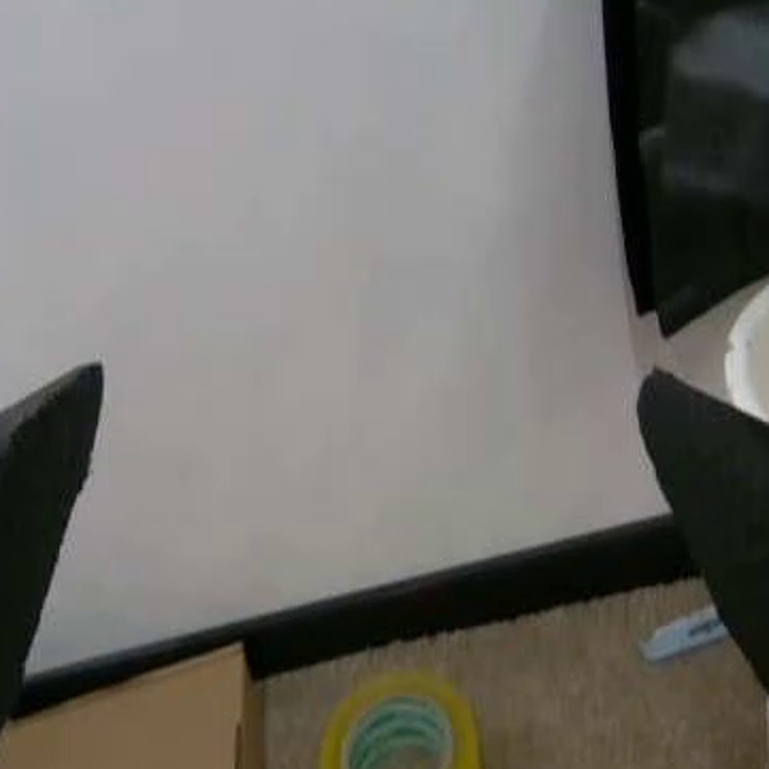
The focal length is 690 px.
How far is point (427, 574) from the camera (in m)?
0.642
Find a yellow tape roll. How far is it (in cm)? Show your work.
Location: (388, 716)
Edge pixels: (320, 760), (478, 760)
Span in the image = 478 − 320 = 158 px
True span ≈ 12.0 cm
Depth = focal length × true span / span in the image = 690 × 12.0 / 158 = 52.4 cm
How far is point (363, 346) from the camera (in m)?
0.572
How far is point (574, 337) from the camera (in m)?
0.565
